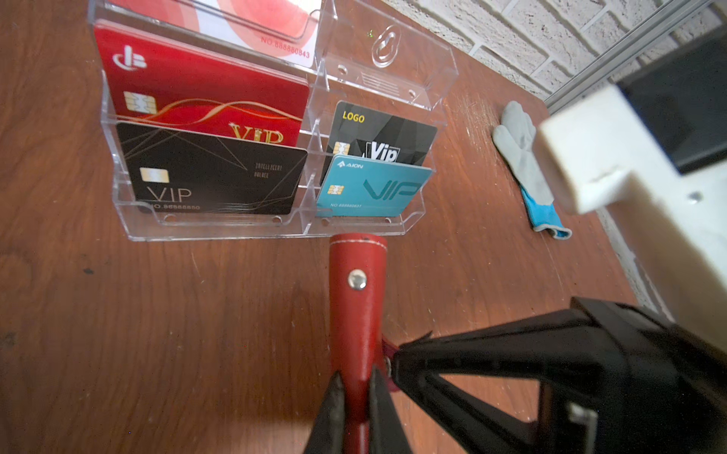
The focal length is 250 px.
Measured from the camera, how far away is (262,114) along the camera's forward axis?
0.457 ft

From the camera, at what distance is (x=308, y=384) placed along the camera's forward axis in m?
0.154

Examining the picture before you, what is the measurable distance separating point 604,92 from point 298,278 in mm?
166

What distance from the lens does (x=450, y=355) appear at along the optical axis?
0.103 meters

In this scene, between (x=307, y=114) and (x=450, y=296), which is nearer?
(x=307, y=114)

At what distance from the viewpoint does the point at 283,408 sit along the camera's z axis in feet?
0.470

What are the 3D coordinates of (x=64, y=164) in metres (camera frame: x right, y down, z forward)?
(-0.159, -0.037, 0.137)

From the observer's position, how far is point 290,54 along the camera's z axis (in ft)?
0.473

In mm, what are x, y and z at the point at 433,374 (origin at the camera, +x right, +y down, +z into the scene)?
(34, 56, 111)

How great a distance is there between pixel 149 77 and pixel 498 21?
56.3 cm

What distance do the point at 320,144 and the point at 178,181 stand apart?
0.265ft

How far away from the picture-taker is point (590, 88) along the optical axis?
56.6cm

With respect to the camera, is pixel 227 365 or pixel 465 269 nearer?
pixel 227 365

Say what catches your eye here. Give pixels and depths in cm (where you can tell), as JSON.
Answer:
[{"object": "clear acrylic tiered stand", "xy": [220, 230]}, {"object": "metal snap stud", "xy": [357, 281], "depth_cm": 8.7}]

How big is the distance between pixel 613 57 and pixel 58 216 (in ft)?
2.821

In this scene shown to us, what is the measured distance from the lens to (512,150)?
390 mm

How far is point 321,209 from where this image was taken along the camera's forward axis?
194 millimetres

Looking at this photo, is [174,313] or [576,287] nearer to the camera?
[174,313]
